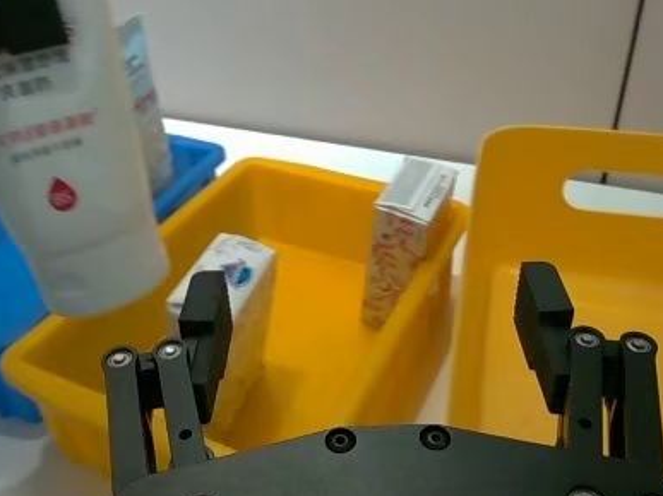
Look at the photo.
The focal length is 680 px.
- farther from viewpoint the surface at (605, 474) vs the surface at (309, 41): the surface at (309, 41)
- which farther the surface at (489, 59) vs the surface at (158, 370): the surface at (489, 59)
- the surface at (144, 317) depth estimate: 0.415 metres
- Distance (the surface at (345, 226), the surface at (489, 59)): 0.184 metres
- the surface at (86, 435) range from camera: 0.346 metres
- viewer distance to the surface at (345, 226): 0.478 metres
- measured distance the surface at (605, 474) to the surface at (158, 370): 0.095 metres
